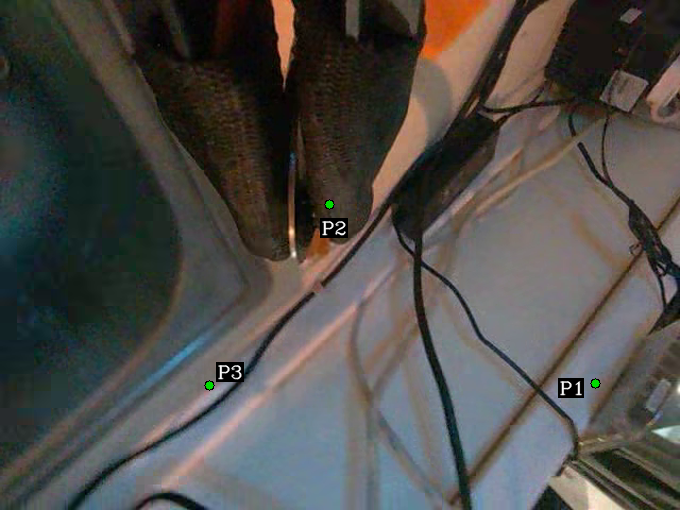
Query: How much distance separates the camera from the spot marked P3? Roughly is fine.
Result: The camera sees the spot marked P3 at a depth of 14 inches.
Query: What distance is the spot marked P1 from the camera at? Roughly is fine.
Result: From the lens, the spot marked P1 is about 13 inches away.
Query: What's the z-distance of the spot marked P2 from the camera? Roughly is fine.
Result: The photo places the spot marked P2 at a depth of 3 inches.
